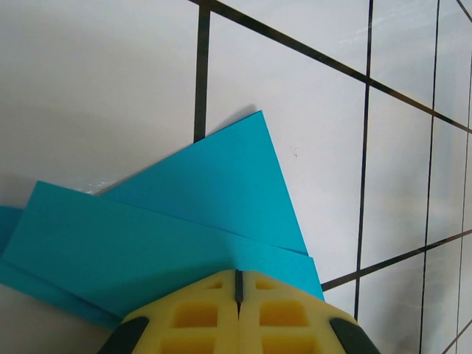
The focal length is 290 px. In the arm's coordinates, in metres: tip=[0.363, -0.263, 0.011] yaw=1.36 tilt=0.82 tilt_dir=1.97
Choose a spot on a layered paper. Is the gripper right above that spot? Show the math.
Layered paper: pixel (185, 214)
Going straight down, the gripper lands at: (232, 282)
Gap right in the image ~ -0.018 m
Gap up in the image ~ 0.024 m
Image right, in the arm's axes = (cos(yaw), sin(yaw)) = (cos(1.36), sin(1.36)) = (0.209, 0.978)
Image up, in the arm's axes = (-sin(yaw), cos(yaw)) = (-0.978, 0.209)
Move = gap right * image right + gap up * image up = -0.018 * (0.209, 0.978) + 0.024 * (-0.978, 0.209) = (-0.027, -0.013) m
Target = tip + move = (0.363, -0.263) + (-0.027, -0.013) = (0.336, -0.276) m
Length of the move = sqrt((-0.027)**2 + (-0.013)**2) = 0.030 m
Lined up (within 0.02 m)? 0.030 >= 0.02, so no
